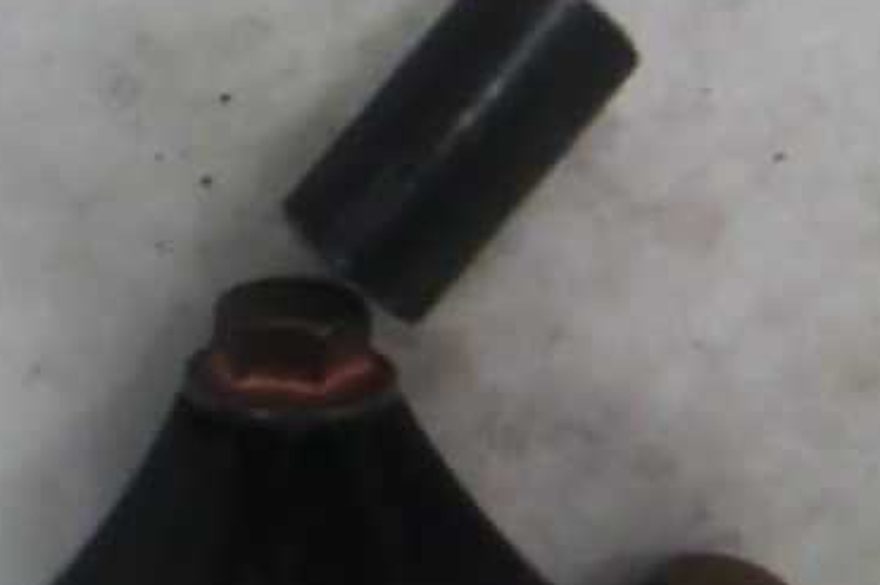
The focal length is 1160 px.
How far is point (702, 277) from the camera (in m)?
0.127
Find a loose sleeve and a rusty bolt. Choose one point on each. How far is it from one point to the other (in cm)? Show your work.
Loose sleeve: at (464, 136), depth ≈ 10.6 cm
Rusty bolt: at (288, 350), depth ≈ 10.5 cm
Difference in the image plane ≈ 2.5 cm
Depth difference = 10.6 - 10.5 = 0.1 cm
Straight-line distance = √(difference in the image plane² + depth difference²) = √(2.5² + 0.1²) = 2.5 cm
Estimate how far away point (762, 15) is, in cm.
12.4
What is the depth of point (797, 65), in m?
0.126
